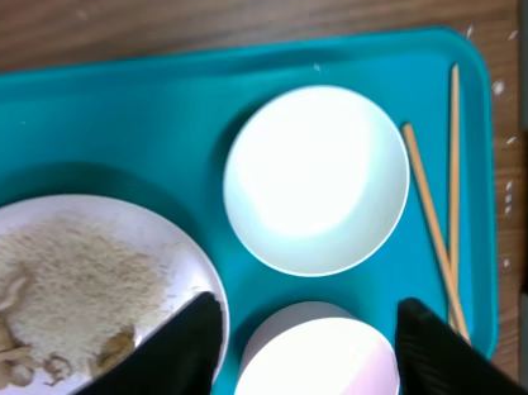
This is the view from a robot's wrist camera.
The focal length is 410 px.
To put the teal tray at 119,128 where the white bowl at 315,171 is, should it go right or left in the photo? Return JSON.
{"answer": "right"}

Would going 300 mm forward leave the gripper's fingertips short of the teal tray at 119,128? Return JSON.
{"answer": false}

